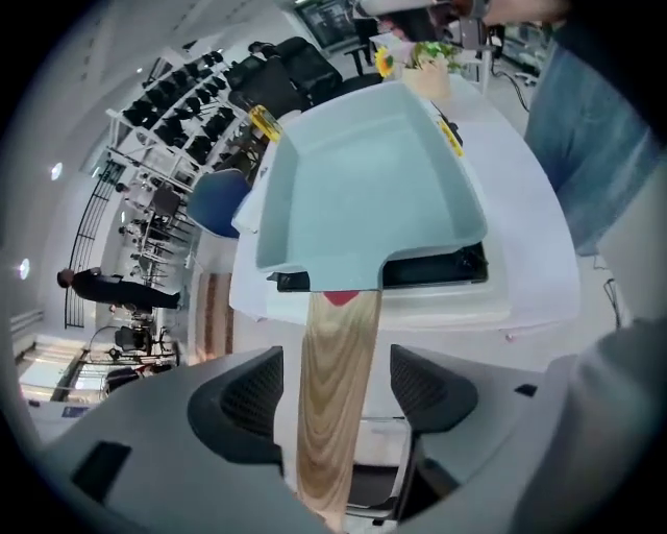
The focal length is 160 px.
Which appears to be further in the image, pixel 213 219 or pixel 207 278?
pixel 207 278

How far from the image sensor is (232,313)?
152.1cm

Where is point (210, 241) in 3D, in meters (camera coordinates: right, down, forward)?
(-1.746, -0.385, 1.829)

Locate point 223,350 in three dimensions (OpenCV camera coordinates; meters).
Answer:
(-1.222, 0.890, 1.387)

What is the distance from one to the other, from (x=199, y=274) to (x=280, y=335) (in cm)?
148.2

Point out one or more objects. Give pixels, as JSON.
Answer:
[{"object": "wooden handle", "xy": [337, 345]}]

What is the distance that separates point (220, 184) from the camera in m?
0.756

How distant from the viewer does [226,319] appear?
1466 millimetres

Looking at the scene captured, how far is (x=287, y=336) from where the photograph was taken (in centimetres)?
123.0

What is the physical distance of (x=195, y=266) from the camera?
175.1cm

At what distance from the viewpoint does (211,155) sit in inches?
50.69

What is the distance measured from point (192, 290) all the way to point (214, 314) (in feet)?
1.859

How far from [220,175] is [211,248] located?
1.446 meters

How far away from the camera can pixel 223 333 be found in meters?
1.435

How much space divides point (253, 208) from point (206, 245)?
2.283 meters

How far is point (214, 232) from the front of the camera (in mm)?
733
